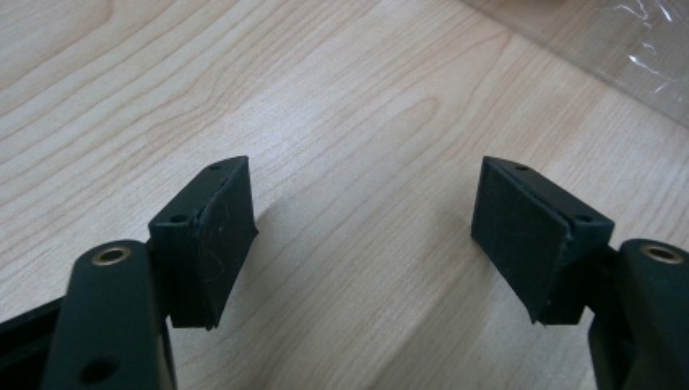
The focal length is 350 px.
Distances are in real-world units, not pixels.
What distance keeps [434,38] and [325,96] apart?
5.2cm

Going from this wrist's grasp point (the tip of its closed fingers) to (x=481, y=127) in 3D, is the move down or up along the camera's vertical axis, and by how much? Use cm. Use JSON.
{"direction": "up", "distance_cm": 1.9}

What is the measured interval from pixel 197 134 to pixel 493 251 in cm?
9.7

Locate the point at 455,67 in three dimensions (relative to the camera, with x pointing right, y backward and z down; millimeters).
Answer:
(42, -132, -48)

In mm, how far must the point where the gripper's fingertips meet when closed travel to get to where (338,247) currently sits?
22

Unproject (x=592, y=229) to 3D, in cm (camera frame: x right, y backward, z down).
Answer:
(4.2, -6.0, 0.6)

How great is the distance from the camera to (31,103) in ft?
0.399

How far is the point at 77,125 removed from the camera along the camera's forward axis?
0.118m

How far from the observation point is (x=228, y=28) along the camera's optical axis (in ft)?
0.453

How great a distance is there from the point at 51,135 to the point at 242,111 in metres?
0.063

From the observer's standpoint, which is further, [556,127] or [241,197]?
[556,127]

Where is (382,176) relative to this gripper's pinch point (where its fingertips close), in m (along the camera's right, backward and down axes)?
(0.007, -0.005, -0.001)

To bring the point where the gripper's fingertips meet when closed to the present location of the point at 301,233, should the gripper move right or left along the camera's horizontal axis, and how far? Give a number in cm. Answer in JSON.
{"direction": "left", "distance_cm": 1.7}

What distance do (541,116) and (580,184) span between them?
0.028 metres

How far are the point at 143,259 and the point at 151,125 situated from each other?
7.0cm

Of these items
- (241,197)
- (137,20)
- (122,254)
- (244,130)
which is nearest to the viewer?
(122,254)

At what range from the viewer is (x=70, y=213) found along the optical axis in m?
0.105

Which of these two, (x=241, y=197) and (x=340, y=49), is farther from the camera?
(x=340, y=49)

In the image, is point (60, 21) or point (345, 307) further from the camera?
point (60, 21)

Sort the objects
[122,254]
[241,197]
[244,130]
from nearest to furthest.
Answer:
[122,254] < [241,197] < [244,130]

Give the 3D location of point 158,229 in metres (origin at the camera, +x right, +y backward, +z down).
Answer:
(-0.035, -0.066, 0.006)

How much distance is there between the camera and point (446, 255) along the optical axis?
102 mm

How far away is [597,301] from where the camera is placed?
63 millimetres

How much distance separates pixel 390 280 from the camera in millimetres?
99

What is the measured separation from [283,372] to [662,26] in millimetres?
193

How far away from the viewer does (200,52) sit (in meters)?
0.133

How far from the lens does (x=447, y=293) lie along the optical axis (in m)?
0.097
